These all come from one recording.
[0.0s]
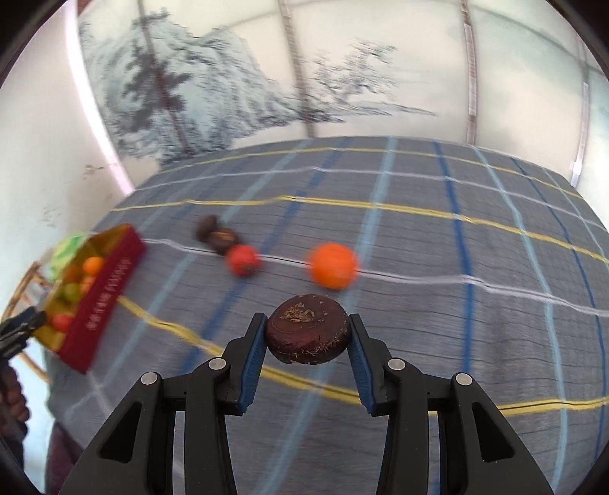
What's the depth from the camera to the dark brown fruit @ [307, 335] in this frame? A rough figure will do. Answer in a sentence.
In this image, the depth of the dark brown fruit @ [307, 335] is roughly 10 cm.

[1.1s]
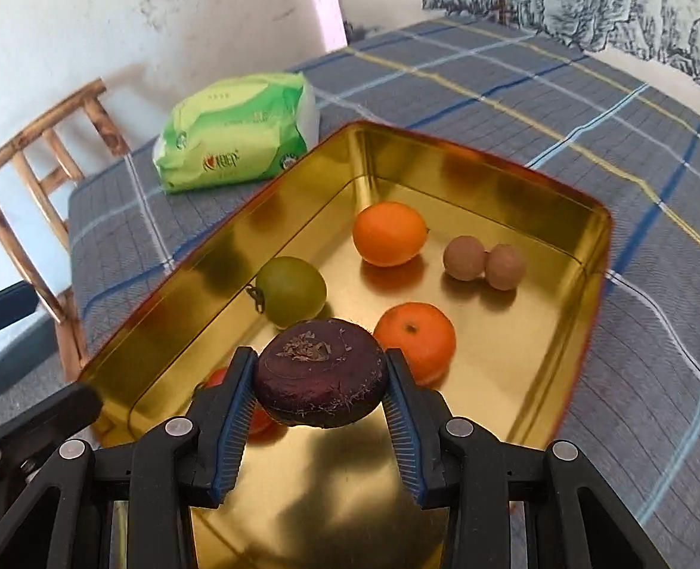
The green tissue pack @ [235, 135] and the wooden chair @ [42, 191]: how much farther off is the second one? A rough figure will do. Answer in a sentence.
How much farther the wooden chair @ [42, 191] is than the green tissue pack @ [235, 135] from the camera: 30 cm.

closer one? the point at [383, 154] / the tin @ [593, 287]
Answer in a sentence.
Of the point at [383, 154] and the tin @ [593, 287], the camera is closer to the tin @ [593, 287].

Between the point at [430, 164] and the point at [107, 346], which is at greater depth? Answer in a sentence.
Ranking the point at [430, 164] and the point at [107, 346] by depth, the farther comes out as the point at [430, 164].

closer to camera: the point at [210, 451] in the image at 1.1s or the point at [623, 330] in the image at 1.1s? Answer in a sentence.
Between the point at [210, 451] in the image at 1.1s and the point at [623, 330] in the image at 1.1s, the one more in the foreground is the point at [210, 451] in the image at 1.1s.

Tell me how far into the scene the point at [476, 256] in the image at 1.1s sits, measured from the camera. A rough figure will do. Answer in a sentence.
The camera's distance to the point at [476, 256] in the image at 1.1s comes out to 19 cm.

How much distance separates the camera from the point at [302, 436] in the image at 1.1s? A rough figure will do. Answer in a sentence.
The point at [302, 436] in the image at 1.1s is at a depth of 16 cm.

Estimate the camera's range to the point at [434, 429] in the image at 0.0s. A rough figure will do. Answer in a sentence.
Seen from the camera, the point at [434, 429] in the image at 0.0s lies at a depth of 10 cm.

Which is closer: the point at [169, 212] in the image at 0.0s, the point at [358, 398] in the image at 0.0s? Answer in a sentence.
Comparing how far the point at [169, 212] in the image at 0.0s and the point at [358, 398] in the image at 0.0s are from the camera, the nearer is the point at [358, 398] in the image at 0.0s.

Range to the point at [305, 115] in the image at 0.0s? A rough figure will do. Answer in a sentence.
The point at [305, 115] in the image at 0.0s appears at a camera distance of 62 cm.

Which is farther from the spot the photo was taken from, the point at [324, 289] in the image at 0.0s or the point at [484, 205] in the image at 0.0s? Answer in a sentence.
Between the point at [484, 205] in the image at 0.0s and the point at [324, 289] in the image at 0.0s, the one that lies farther from the camera is the point at [484, 205] in the image at 0.0s.

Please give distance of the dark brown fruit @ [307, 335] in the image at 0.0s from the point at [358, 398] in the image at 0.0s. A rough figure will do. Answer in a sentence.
From the dark brown fruit @ [307, 335] in the image at 0.0s to the point at [358, 398] in the image at 0.0s it is 8 cm.

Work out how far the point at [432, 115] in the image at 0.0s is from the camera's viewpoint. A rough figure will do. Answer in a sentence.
The point at [432, 115] in the image at 0.0s has a depth from the camera of 49 cm.

